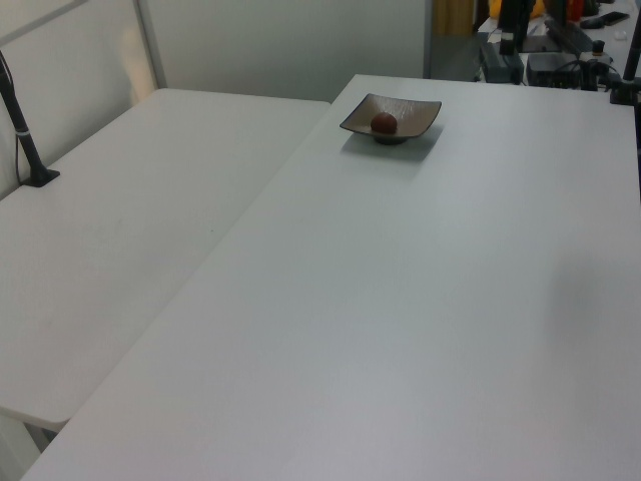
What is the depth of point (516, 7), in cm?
88.1
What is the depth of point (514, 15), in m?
0.89
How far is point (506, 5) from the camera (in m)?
0.89
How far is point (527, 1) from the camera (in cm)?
90.8
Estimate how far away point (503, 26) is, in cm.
90.1
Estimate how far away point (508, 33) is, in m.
0.92
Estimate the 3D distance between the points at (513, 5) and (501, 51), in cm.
7.6
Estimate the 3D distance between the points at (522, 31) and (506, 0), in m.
0.14
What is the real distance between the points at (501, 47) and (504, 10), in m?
0.06
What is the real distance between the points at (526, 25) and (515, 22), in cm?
12.1
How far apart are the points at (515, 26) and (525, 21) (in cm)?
11.7
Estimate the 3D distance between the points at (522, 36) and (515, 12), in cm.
13.5
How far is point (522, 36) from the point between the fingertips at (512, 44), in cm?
4.4
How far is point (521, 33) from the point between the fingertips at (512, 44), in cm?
4.4
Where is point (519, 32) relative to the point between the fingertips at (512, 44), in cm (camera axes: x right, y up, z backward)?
2.0, 2.8, -2.7
